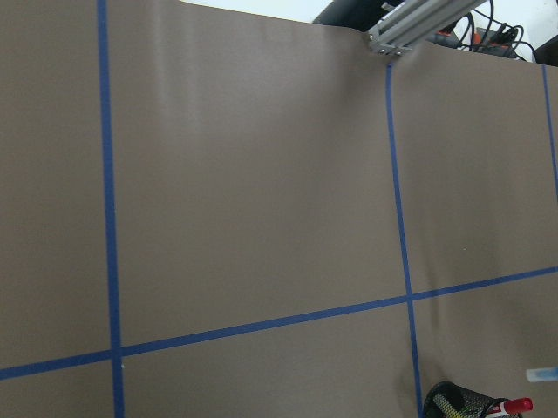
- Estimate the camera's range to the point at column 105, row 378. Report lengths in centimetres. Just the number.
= 41.7
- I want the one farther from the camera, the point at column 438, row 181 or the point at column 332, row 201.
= point at column 438, row 181
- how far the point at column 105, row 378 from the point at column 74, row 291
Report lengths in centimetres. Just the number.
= 9.6
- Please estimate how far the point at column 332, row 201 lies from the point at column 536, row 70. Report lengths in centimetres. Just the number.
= 54.6
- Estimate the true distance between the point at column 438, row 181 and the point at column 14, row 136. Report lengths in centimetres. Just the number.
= 57.2
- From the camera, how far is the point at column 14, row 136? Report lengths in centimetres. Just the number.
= 40.2
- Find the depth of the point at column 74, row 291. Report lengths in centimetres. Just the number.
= 41.2
